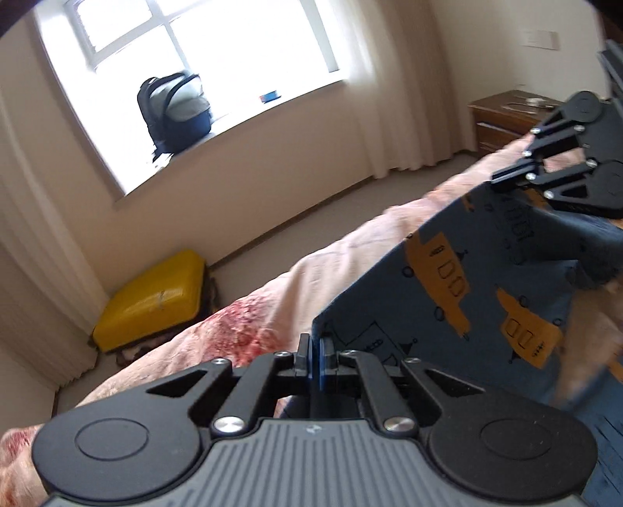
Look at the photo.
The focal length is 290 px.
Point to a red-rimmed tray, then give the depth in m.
This photo doesn't show any red-rimmed tray.
Does this frame include the yellow suitcase? Yes or no?
yes
From this vantage point, how far off is the dark backpack?
I'd estimate 1.115 m.
Find a pink bedspread. Give the pixel, then the depth in m.
(272, 307), 0.285 m
